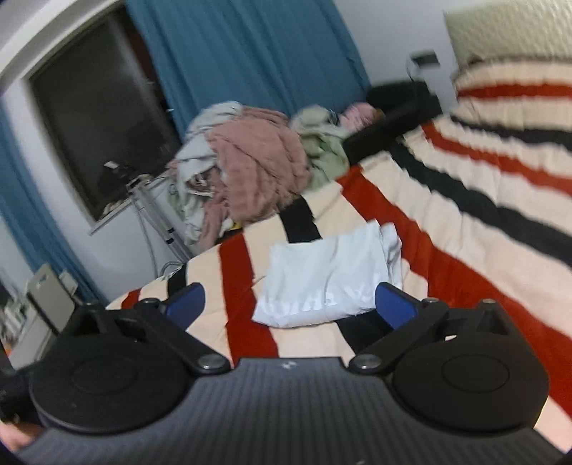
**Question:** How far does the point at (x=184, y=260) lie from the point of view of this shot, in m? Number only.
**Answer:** 1.642

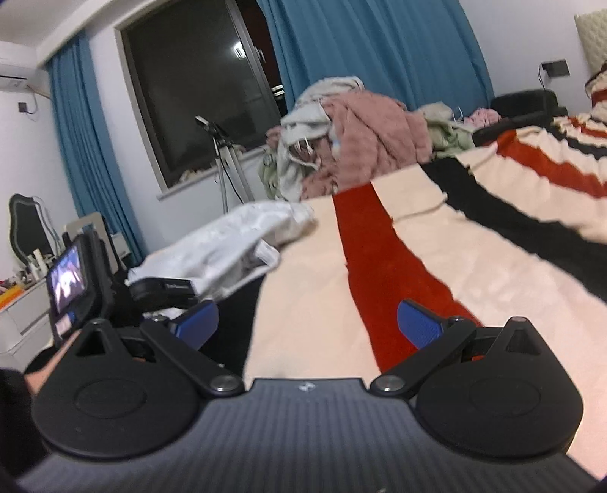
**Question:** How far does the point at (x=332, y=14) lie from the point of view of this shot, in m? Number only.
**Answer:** 1.361

